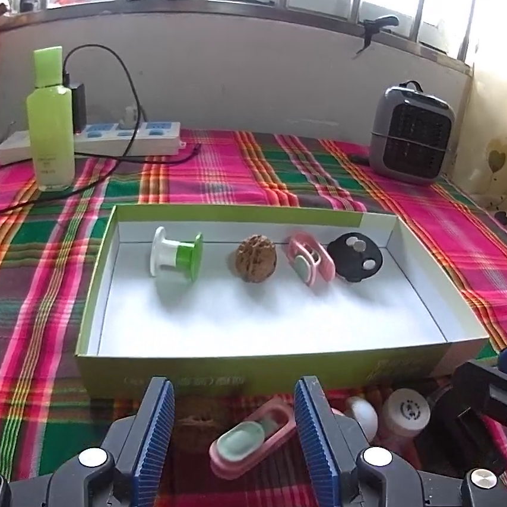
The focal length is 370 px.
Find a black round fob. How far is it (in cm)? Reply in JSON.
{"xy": [357, 256], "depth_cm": 27.1}
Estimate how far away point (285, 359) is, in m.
0.172
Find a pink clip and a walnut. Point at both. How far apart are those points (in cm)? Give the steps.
Pink clip: at (307, 256), depth ≈ 26.6 cm
Walnut: at (254, 263), depth ≈ 24.8 cm
Offset across the image ≈ 4.1 cm
Depth offset = 26.6 - 24.8 = 1.8 cm
Straight-line distance = √(offset across the image² + depth offset²) = √(4.1² + 1.8²) = 4.5 cm
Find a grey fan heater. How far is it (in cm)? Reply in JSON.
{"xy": [412, 124], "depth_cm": 41.5}
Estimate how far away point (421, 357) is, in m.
0.189
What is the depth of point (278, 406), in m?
0.168
